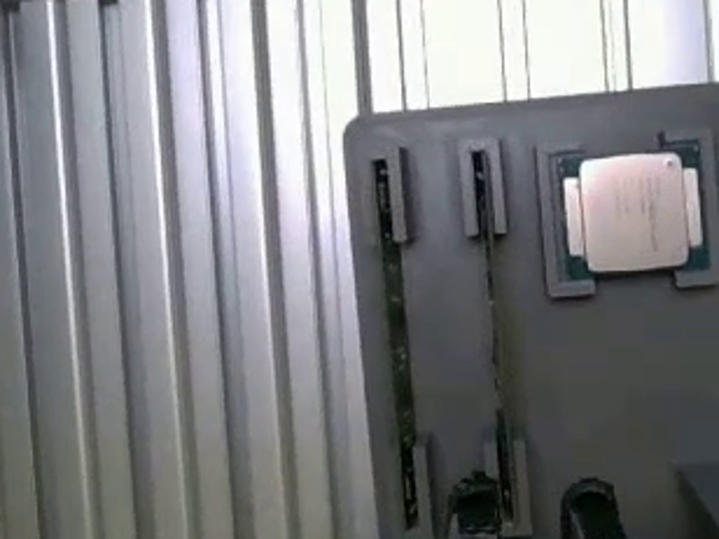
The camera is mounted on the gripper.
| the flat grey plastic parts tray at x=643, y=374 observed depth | 13in |
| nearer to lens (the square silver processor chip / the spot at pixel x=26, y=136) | The square silver processor chip |
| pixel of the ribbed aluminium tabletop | x=178, y=374 |
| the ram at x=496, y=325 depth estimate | 14in |
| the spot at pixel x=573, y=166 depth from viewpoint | 13in |
